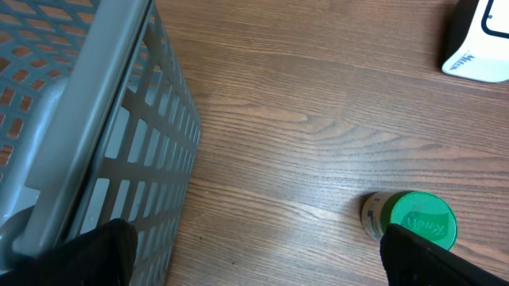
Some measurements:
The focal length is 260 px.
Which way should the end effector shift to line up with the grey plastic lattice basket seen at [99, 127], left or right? left
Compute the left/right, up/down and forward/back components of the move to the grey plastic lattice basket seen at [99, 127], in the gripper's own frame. 5.0cm to the left / 4.0cm up / 0.7cm forward
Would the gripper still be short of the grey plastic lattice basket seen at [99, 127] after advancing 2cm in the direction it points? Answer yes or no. no
